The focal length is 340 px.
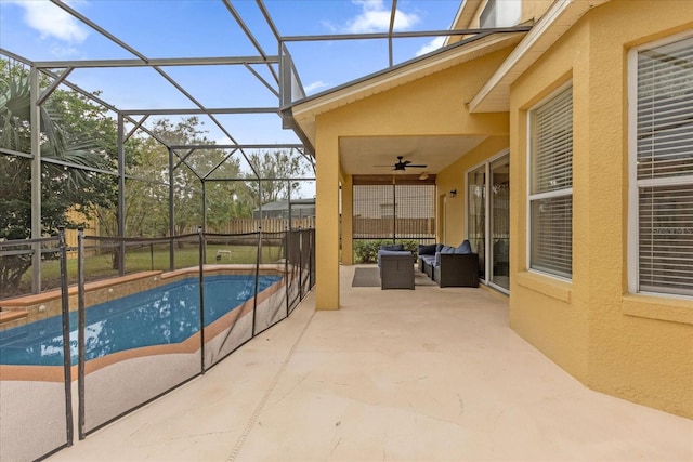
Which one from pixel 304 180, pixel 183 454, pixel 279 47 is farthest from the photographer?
pixel 304 180

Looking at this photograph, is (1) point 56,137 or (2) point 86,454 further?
(1) point 56,137

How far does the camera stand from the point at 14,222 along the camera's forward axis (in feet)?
22.2

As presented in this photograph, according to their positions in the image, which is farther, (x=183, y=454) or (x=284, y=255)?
(x=284, y=255)

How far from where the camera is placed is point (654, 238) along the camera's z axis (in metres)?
2.77

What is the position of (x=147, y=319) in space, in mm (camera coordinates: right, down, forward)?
(-2764, 1235, 4770)

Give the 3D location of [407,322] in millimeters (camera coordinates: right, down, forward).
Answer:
(908, 1367, 5090)

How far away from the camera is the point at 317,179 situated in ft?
18.9

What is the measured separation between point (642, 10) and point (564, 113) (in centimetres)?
100

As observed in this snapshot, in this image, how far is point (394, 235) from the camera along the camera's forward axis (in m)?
12.6

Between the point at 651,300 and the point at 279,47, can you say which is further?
the point at 279,47

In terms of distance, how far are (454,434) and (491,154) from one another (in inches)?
229

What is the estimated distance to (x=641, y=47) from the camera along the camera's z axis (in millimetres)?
2781

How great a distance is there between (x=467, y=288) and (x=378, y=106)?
455 cm

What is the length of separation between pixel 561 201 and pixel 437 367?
7.14 ft

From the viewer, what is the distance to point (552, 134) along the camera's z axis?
12.4ft

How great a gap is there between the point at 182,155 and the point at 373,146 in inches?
289

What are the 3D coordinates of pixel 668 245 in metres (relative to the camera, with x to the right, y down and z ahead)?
(2.55, 0.11, 2.71)

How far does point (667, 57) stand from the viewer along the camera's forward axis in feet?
8.87

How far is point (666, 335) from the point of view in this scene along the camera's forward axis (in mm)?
2613

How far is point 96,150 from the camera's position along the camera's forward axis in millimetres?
9188

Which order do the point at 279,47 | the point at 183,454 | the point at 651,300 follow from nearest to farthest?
1. the point at 183,454
2. the point at 651,300
3. the point at 279,47

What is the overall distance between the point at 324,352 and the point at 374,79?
12.9ft
